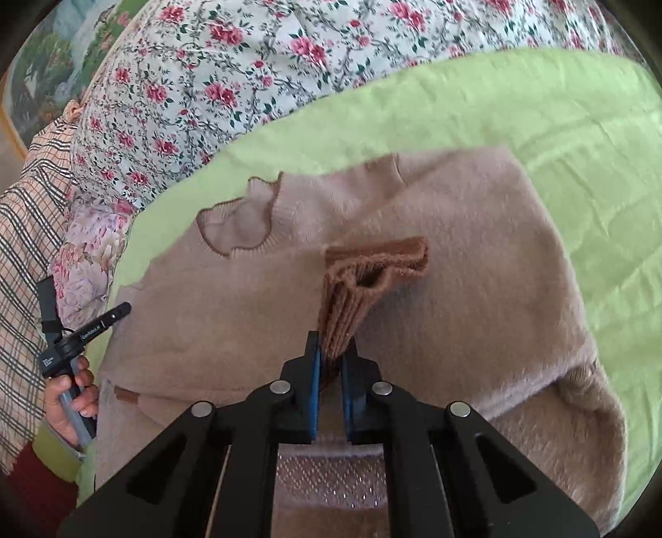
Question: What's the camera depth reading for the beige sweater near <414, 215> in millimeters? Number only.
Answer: 144

